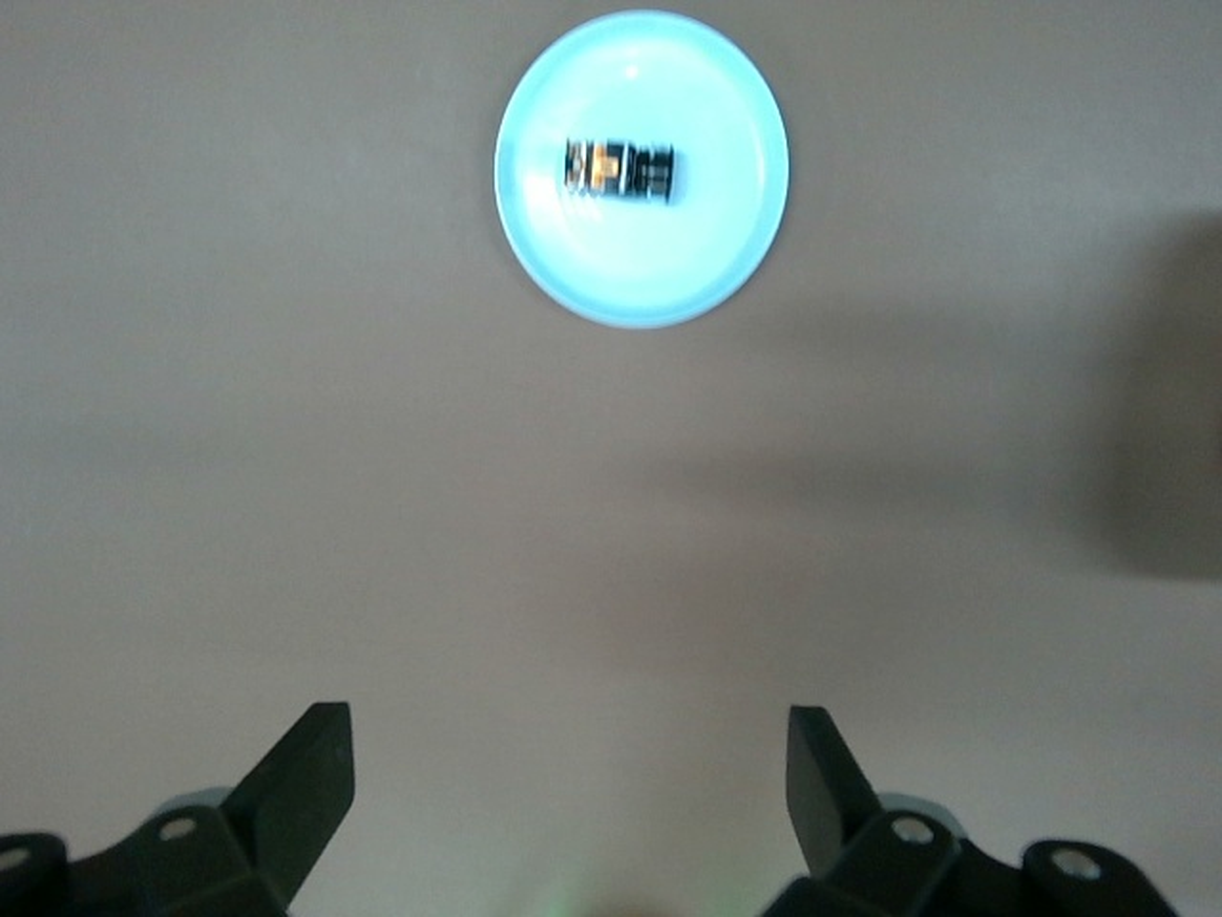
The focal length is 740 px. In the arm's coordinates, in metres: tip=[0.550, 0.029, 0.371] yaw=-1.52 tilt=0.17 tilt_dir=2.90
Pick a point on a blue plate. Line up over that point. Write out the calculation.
Blue plate: pixel (646, 77)
Spot straight below the gripper: (627, 423)
Gap right in the image ≈ 0.015 m
Gap up in the image ≈ 0.223 m
Image right, in the arm's axes = (cos(yaw), sin(yaw)) = (cos(-1.52), sin(-1.52)) = (0.051, -0.999)
Image up, in the arm's axes = (-sin(yaw), cos(yaw)) = (0.999, 0.051)
Move = gap right × image right + gap up × image up = 0.015 × (0.051, -0.999) + 0.223 × (0.999, 0.051) = (0.224, -0.004) m
New position = tip + move = (0.550, 0.029) + (0.224, -0.004) = (0.774, 0.025) m
Length of the move = √(0.224² + (-0.004)²) = 0.224 m
Already lined up (within 0.02 m)? 0.224 ≥ 0.02, so no
